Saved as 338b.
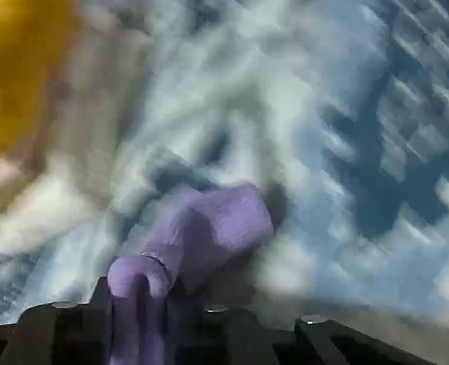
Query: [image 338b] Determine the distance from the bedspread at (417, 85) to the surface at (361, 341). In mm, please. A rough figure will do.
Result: 76 mm
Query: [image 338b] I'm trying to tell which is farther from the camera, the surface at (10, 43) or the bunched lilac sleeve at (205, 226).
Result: the surface at (10, 43)
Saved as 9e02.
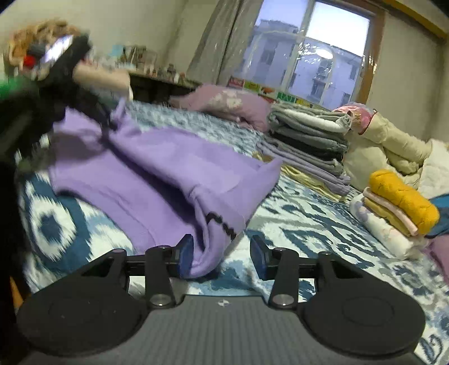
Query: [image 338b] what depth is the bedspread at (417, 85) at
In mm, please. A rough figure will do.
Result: 121 mm
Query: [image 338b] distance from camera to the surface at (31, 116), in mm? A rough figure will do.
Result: 227 mm
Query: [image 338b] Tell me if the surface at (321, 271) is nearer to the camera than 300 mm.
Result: yes
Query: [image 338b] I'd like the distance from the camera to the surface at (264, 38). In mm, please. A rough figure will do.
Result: 197 mm
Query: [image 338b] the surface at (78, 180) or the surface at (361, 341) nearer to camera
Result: the surface at (361, 341)
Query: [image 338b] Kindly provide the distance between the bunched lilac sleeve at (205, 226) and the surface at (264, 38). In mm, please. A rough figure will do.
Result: 101 mm
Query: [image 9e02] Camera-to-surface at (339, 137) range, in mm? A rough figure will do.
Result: 475 mm
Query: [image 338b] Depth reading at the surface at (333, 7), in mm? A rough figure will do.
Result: 167 mm
